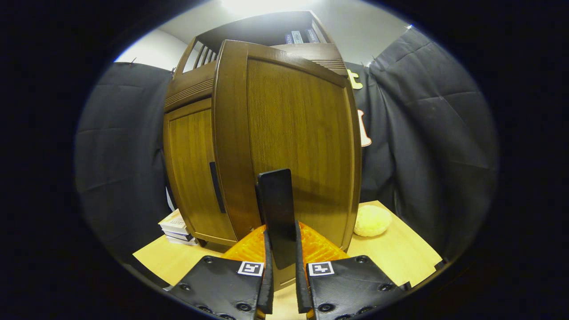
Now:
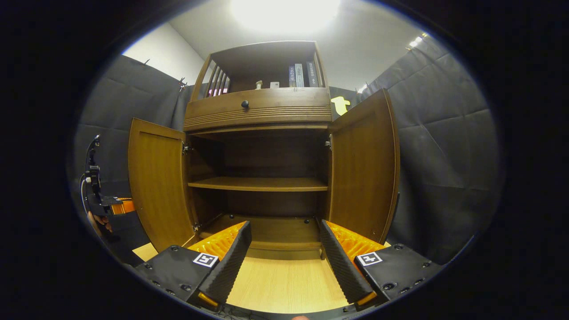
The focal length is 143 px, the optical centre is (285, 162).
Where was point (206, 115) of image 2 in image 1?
[187, 88]
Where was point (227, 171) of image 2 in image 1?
hidden
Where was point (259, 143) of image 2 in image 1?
hidden
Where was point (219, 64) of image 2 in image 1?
[206, 44]
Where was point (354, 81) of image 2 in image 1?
[360, 55]
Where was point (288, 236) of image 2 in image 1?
hidden
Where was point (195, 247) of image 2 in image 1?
on the gripper
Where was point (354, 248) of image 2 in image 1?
on the gripper
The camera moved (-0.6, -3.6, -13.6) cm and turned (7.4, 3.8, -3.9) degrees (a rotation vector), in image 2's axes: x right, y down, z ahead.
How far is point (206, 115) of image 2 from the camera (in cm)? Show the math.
Same point in image 1: (187, 88)
Lens distortion: too large to triangulate
Estimated depth ≈ 45.8 cm
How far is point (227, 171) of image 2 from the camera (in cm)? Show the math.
Same point in image 1: hidden, so can't triangulate
Estimated depth ≈ 82.2 cm
